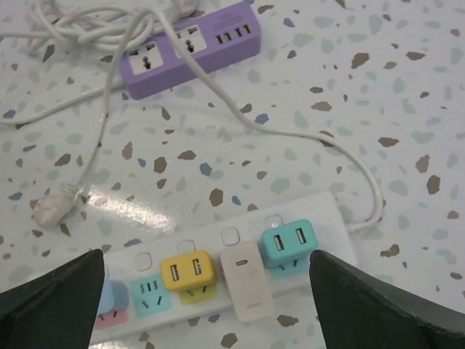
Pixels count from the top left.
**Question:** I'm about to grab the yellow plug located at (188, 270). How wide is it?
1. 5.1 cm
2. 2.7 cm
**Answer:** 2.

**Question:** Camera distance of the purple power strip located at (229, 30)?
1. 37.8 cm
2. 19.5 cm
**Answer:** 1.

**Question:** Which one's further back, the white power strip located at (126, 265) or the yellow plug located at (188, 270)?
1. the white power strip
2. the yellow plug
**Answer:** 1.

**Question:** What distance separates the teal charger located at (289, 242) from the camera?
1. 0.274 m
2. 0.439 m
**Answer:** 1.

